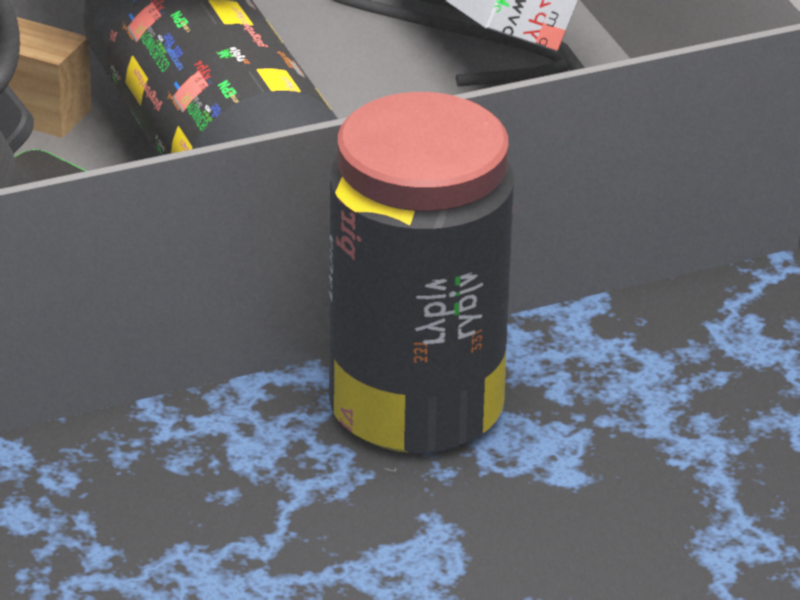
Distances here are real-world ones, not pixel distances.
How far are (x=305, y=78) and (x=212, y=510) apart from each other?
0.726 feet

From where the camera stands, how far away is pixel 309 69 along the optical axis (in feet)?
5.397

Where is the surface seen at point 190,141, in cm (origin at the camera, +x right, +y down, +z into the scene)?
(-9.2, -7.0, 146.3)

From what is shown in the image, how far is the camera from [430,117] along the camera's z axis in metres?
1.361

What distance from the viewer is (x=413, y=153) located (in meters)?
1.339

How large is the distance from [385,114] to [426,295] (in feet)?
0.252

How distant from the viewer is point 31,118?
1.493 meters

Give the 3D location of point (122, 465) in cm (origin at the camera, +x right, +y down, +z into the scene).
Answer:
(-11.6, 6.9, 139.6)

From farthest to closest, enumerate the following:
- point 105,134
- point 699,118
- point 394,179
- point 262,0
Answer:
point 262,0 → point 105,134 → point 699,118 → point 394,179

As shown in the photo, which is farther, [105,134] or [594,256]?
[105,134]

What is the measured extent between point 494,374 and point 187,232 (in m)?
0.142

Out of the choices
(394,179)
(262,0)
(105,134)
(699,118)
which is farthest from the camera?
(262,0)

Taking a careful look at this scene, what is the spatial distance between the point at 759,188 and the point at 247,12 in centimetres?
24.7

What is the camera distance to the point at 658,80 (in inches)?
56.87

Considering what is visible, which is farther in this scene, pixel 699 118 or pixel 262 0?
pixel 262 0

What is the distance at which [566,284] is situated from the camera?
58.69 inches

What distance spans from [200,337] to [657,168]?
21.8 centimetres

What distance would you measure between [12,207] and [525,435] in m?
0.241

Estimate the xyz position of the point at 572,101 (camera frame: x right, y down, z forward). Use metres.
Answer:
(0.074, -0.085, 1.433)

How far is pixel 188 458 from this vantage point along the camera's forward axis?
4.596ft

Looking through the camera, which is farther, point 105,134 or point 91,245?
point 105,134

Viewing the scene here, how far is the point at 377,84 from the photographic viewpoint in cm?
163.5

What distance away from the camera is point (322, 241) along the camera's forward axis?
142.3cm
